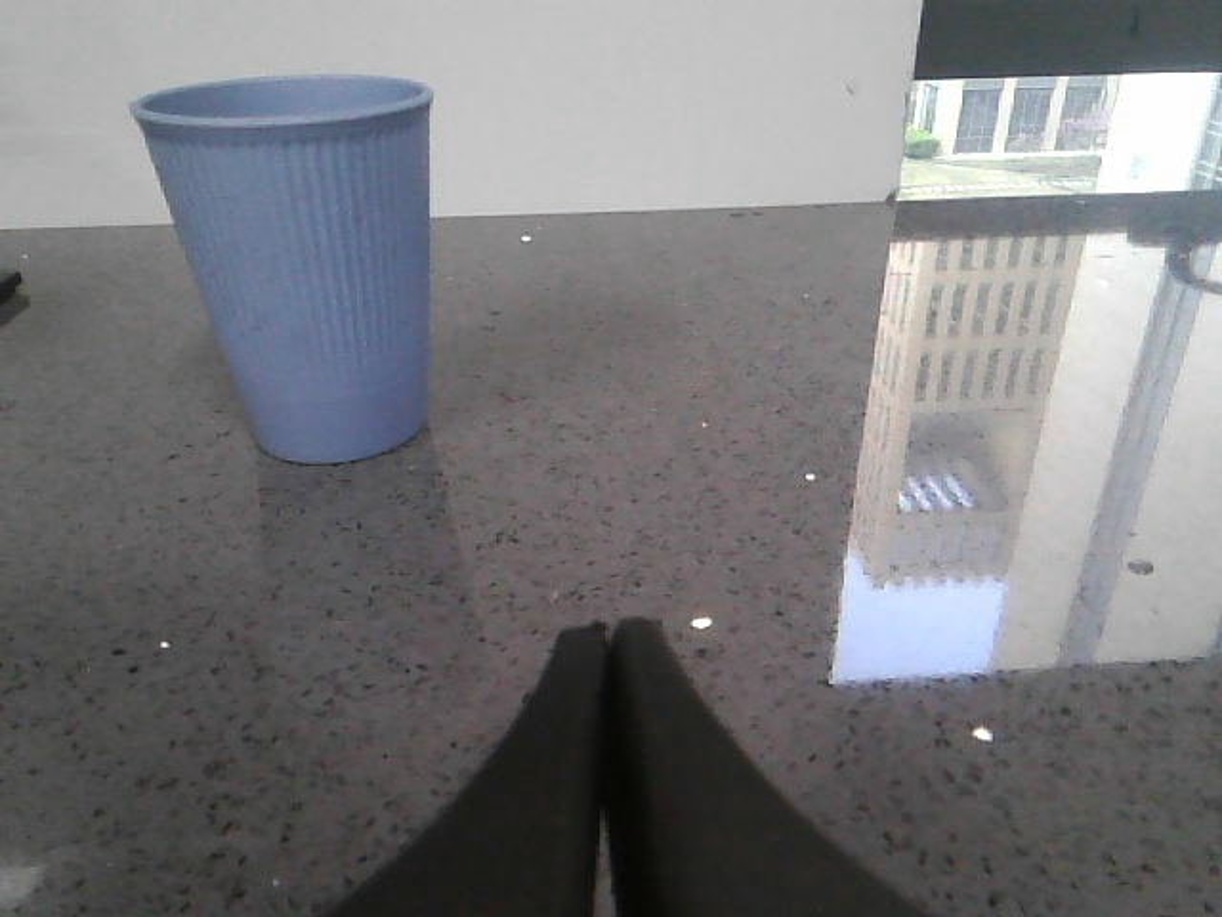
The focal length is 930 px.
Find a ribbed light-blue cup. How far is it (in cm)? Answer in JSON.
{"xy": [308, 260], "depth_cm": 25.6}
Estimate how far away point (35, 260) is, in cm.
48.4
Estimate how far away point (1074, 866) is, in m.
0.171
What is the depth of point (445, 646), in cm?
22.4
